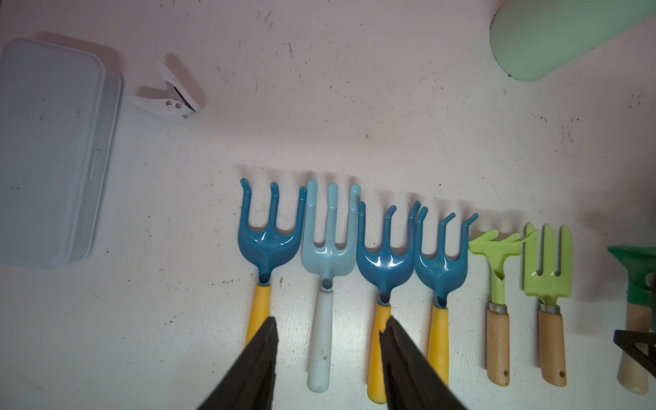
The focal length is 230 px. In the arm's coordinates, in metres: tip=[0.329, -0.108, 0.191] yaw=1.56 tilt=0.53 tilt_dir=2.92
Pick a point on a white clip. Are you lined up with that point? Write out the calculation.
White clip: at (178, 106)
Spot straight below the gripper: (310, 256)
Gap right in the picture ≈ -0.139 m
Gap up in the picture ≈ 0.153 m
Picture right, in the arm's axes = (cos(yaw), sin(yaw)) = (cos(1.56), sin(1.56)) = (0.011, 1.000)
Picture up, in the arm's axes = (-sin(yaw), cos(yaw)) = (-1.000, 0.011)
Move = gap right × picture right + gap up × picture up = -0.139 × (0.011, 1.000) + 0.153 × (-1.000, 0.011) = (-0.155, -0.137) m
Goal = tip + move = (0.329, -0.108) + (-0.155, -0.137) = (0.174, -0.245) m
Distance to move = √((-0.155)² + (-0.137)²) = 0.207 m
Lined up (within 0.02 m)? 0.207 ≥ 0.02, so no
